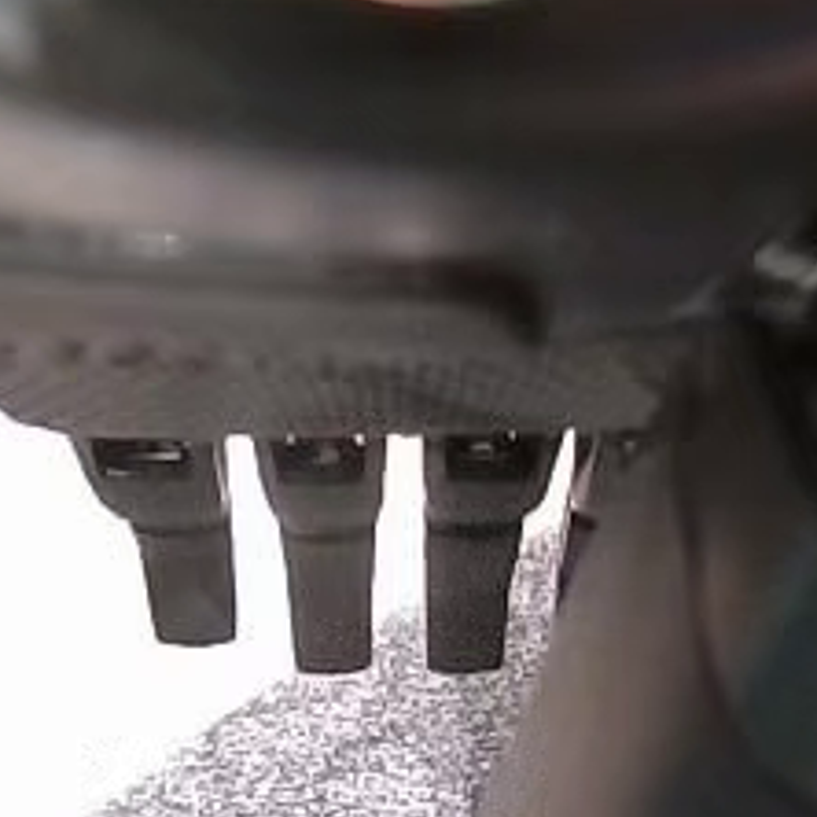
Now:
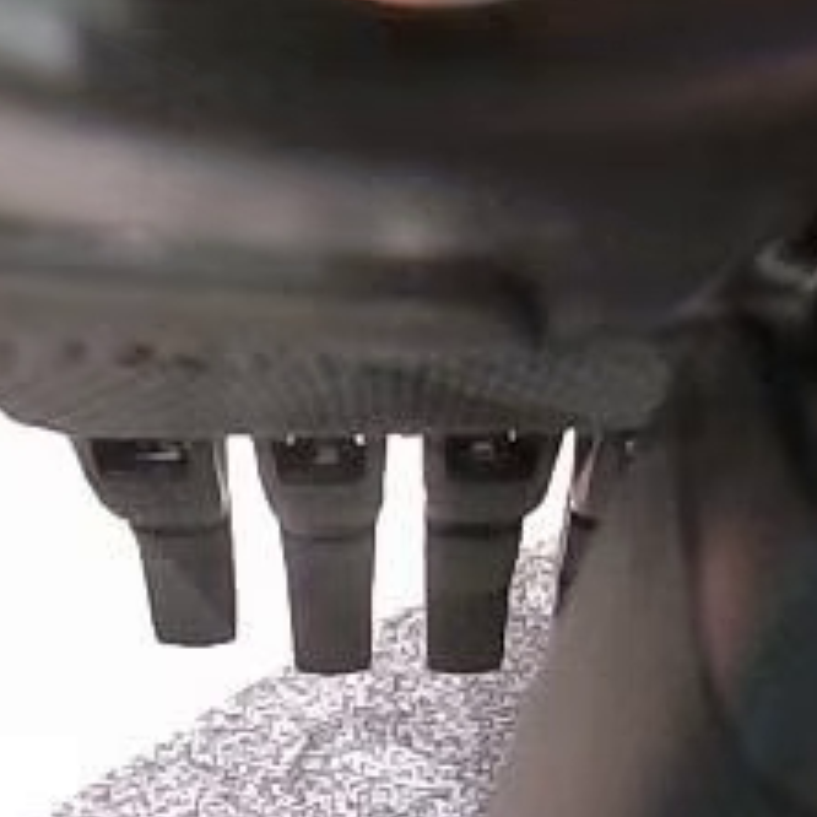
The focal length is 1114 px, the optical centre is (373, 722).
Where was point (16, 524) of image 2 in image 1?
out of view
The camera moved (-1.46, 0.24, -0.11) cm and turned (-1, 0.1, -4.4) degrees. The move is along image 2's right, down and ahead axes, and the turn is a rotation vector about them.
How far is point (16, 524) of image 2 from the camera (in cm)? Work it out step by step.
Match in image 1: out of view, so can't triangulate
Estimated depth ~ 54.0 cm
